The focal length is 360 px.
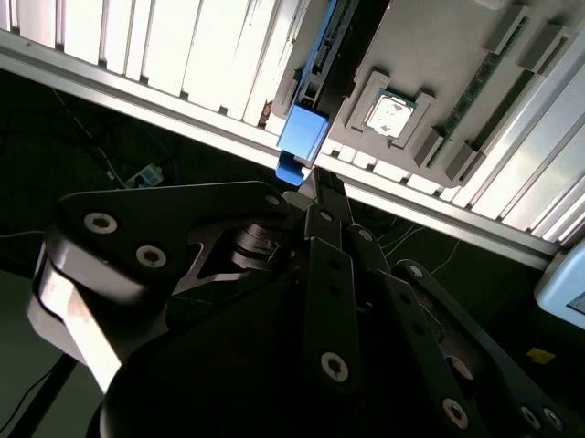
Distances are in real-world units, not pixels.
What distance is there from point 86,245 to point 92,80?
349 millimetres

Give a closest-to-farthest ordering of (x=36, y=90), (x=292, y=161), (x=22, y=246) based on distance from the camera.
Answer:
(x=292, y=161)
(x=36, y=90)
(x=22, y=246)

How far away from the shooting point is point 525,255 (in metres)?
0.421

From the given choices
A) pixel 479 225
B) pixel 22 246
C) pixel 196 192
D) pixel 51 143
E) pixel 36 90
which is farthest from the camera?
pixel 22 246

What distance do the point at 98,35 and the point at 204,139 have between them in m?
0.130

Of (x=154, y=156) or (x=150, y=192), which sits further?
(x=154, y=156)

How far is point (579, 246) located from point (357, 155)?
10.03 inches

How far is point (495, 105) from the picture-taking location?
1.062 ft

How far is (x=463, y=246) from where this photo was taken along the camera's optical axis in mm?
1442

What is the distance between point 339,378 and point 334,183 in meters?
0.104

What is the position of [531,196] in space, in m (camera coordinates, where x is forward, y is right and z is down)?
(0.382, 0.256, -0.022)

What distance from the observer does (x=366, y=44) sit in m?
0.174

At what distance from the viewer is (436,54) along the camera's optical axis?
30.5 cm

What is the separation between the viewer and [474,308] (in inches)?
63.04

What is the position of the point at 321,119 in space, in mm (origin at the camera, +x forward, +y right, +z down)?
(192, 16, -52)

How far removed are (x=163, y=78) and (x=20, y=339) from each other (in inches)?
62.30

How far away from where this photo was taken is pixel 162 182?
134.3 cm

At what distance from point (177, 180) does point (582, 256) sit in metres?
1.217

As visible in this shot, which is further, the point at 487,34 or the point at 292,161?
the point at 487,34

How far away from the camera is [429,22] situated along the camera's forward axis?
293 mm

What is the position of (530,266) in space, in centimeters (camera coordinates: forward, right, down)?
(44.2, 29.6, 6.1)

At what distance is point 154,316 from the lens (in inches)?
2.97

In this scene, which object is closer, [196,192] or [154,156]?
[196,192]
